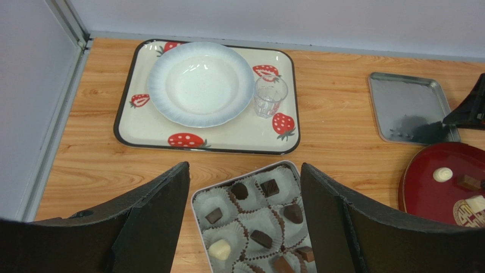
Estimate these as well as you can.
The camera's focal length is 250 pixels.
**Question:** A crop window starts centred on the image; to bring it closer to the strawberry-print tray @ (136, 128), should it slide right or left?
**Answer:** Left.

**Question:** Does the part of the strawberry-print tray @ (136, 128) lie within pixel columns 0 to width / 2?
**Answer:** Yes.

